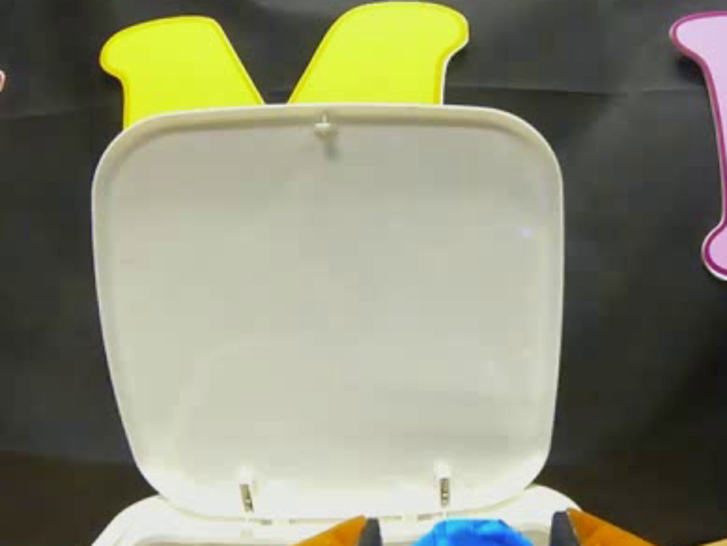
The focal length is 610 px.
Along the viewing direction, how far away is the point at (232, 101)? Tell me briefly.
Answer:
Somewhere near 483 mm.
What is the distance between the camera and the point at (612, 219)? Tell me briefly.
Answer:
561 mm.
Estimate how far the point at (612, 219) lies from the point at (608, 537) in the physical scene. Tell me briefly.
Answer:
roughly 505 mm
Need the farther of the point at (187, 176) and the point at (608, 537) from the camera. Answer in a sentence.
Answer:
The point at (187, 176) is deeper.
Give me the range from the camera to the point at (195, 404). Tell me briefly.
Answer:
Looks like 229 mm.
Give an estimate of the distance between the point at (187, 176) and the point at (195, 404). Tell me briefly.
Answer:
Straight line: 100 mm.
